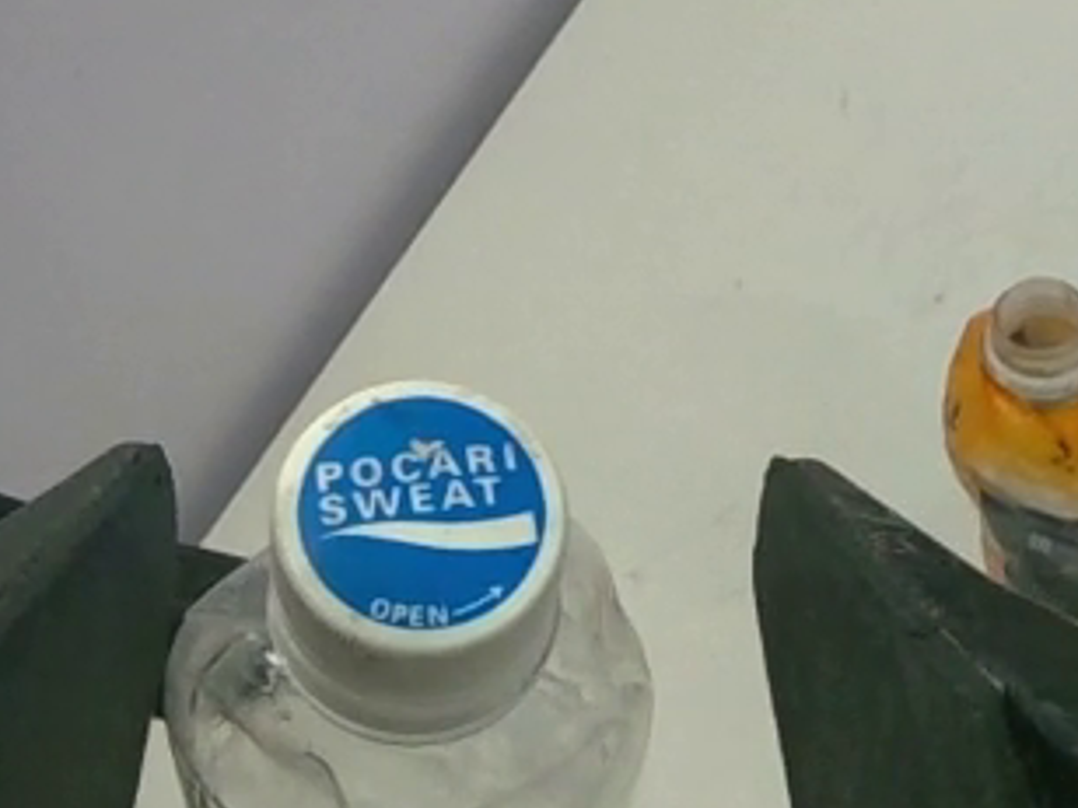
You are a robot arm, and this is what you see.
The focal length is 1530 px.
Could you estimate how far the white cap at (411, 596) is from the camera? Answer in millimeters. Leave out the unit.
143

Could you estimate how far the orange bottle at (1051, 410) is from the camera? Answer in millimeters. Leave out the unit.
415

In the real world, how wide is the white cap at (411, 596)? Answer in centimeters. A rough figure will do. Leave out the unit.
3

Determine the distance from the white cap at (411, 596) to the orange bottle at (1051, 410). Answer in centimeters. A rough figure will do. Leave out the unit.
32

